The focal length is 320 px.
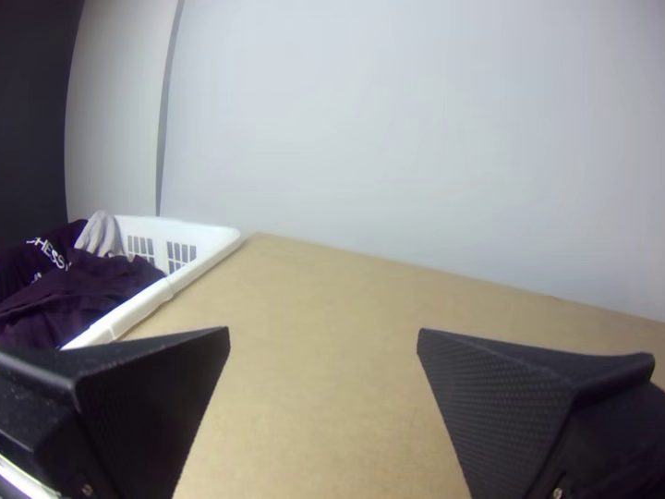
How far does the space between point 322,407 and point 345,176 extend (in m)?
0.504

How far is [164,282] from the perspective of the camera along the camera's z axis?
339mm

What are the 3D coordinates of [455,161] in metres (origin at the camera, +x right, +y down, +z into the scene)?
(0.247, -0.177, 0.589)

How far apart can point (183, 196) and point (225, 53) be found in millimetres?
388

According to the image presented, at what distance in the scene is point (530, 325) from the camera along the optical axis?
0.401 metres

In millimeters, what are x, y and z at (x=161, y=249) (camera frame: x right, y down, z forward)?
(-351, 0, 588)

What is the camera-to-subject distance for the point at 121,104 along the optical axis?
28.41 inches

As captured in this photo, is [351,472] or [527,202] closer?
[351,472]

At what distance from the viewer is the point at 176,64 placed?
2.133 feet

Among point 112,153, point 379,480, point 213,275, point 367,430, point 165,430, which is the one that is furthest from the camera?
point 112,153

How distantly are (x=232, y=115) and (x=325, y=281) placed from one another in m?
0.475

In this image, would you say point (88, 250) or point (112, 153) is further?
point (112, 153)

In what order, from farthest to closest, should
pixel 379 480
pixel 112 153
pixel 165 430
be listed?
1. pixel 112 153
2. pixel 379 480
3. pixel 165 430

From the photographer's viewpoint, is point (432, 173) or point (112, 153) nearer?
point (432, 173)

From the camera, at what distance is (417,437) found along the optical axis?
217 mm

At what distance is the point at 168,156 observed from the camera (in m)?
0.747

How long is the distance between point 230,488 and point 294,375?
4.93 inches

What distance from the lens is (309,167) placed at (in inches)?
26.33

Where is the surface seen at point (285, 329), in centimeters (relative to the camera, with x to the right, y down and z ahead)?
(-5.0, 8.5, 33.1)

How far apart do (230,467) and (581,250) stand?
2.532ft

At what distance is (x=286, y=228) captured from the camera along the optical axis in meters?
0.729

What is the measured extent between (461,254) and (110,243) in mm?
755

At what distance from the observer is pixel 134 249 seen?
601 millimetres
